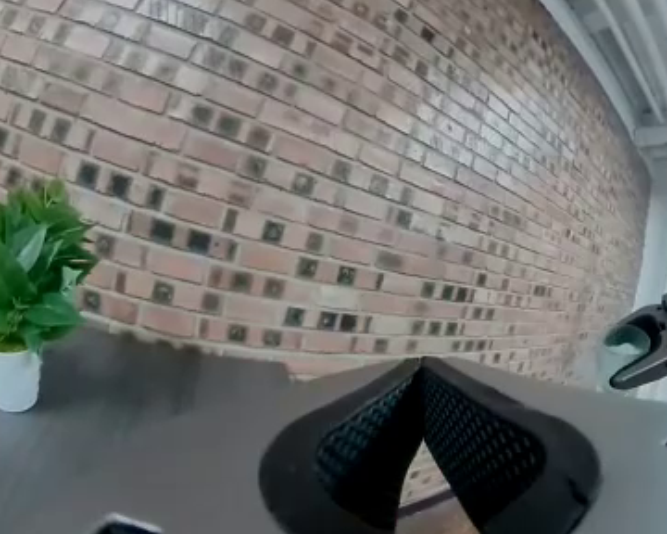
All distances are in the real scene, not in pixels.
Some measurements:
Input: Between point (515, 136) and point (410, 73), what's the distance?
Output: About 0.487m apart.
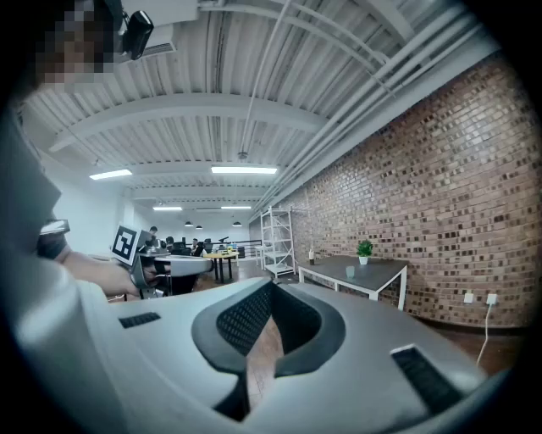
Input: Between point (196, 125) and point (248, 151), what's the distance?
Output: About 1.156m apart.
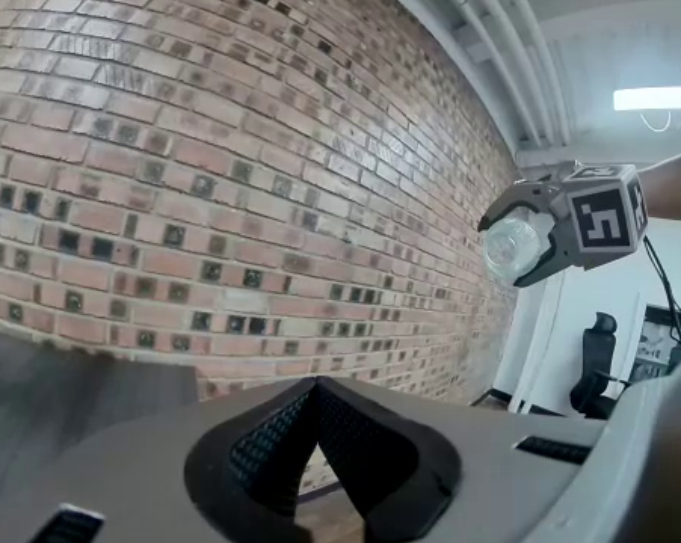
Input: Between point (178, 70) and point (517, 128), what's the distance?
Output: About 2.775m apart.
